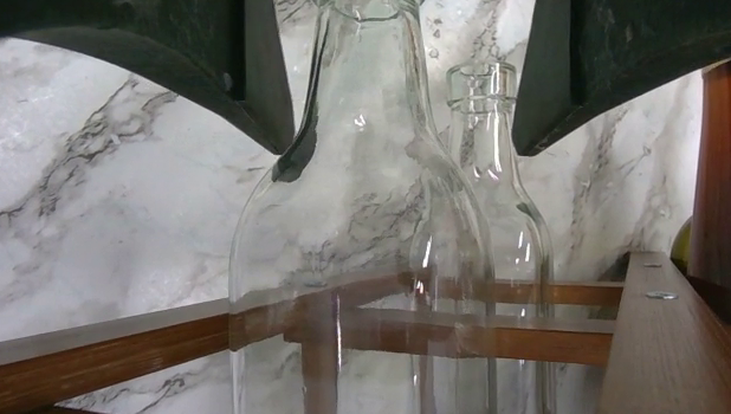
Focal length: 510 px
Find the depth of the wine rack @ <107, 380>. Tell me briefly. Estimated at 9.6 cm.
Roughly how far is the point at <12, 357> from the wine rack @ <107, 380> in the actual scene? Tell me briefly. approx 1.6 cm
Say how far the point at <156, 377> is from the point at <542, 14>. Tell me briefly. Close to 21.7 cm.
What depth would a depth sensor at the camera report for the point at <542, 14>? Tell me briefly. Somewhere near 12.0 cm.
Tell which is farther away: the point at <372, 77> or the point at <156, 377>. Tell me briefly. The point at <156, 377>.
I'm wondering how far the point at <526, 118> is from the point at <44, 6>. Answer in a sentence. The distance is about 11.3 cm.
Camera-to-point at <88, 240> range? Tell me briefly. Close to 22.8 cm.
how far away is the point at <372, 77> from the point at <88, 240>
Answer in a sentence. I get 17.0 cm.
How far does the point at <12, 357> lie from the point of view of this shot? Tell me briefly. 8.6 cm.
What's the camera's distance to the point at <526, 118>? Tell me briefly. 13.3 cm from the camera.
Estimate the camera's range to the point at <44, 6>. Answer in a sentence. Its depth is about 4.6 cm.
